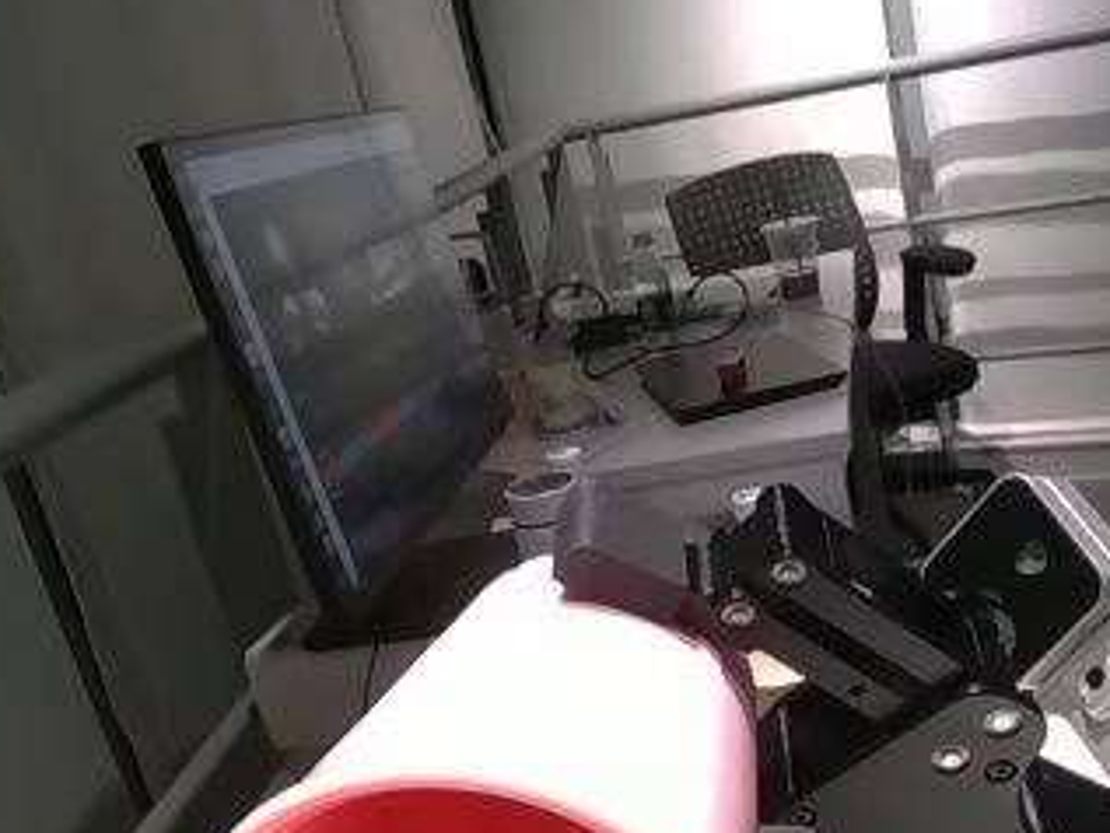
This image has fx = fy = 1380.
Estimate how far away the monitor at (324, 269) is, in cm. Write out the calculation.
Actual size ~ 36.0 cm
Edges: (269, 128), (426, 529)
Size in pixels = sqrt((426 - 269)**2 + (529 - 128)**2) = 431 px
Depth = focal length * actual size / size in pixels = 1380 * 36.0 / 431 = 115.3 cm
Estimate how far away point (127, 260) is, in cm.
158.2
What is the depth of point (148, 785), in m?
1.418
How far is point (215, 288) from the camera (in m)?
0.936
